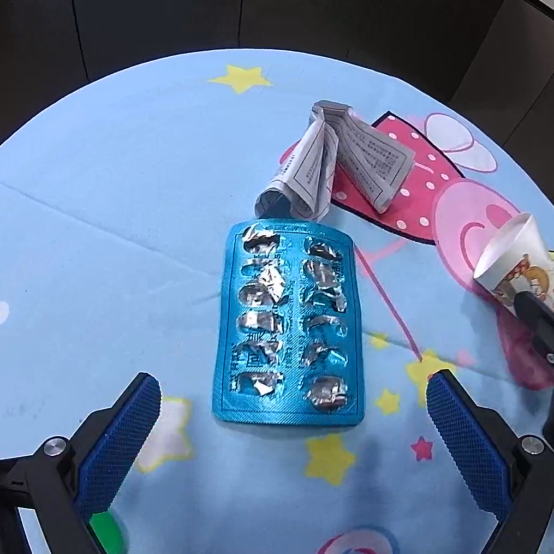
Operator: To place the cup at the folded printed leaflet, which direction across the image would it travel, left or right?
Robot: left
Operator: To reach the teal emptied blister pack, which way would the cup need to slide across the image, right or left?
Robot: left
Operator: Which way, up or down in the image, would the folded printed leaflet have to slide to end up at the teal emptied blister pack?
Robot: down
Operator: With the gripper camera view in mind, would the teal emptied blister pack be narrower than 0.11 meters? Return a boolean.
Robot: true
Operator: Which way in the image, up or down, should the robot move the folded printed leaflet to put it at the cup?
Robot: down
